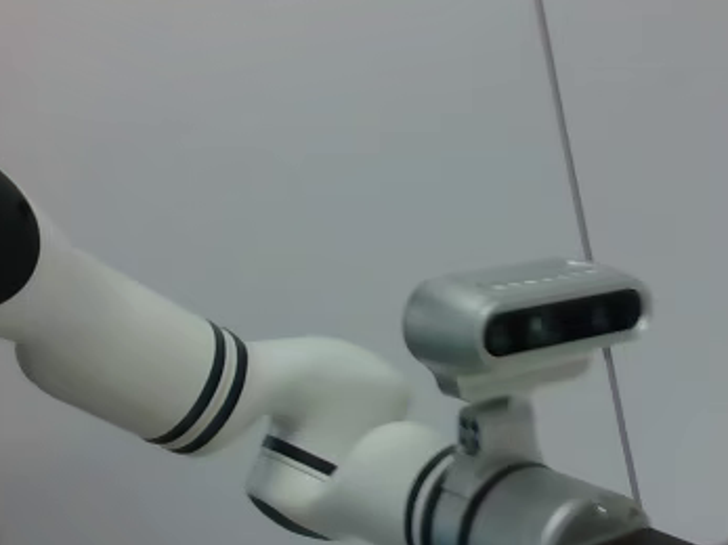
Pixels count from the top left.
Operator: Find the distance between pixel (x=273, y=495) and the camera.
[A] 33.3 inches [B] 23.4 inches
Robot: B
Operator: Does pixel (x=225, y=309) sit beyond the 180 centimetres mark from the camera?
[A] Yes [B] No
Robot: B
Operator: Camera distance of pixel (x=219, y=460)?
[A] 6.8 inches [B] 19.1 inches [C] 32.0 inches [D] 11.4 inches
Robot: C
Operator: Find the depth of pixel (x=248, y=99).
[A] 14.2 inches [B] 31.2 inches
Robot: B
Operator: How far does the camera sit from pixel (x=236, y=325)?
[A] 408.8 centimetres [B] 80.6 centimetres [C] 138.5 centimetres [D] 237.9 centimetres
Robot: B
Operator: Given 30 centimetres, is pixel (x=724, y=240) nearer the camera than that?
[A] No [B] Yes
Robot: A
